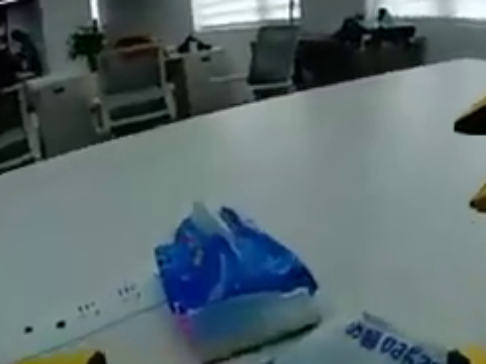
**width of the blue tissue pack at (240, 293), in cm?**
10.5 cm

